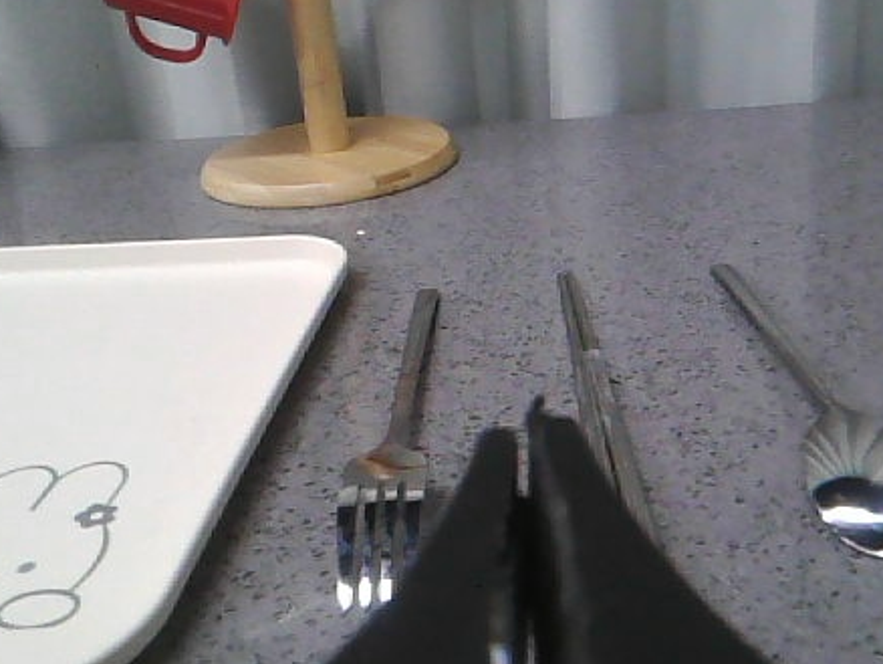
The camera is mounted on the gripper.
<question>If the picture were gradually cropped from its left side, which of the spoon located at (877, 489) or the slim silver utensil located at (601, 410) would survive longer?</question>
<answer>The spoon.</answer>
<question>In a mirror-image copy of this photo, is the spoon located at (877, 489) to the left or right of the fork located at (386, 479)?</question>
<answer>Left.</answer>
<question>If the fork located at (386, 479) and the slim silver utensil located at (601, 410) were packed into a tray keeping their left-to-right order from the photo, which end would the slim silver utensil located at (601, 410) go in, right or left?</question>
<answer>Right.</answer>
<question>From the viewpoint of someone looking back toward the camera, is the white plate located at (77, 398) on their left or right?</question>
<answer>Right.</answer>
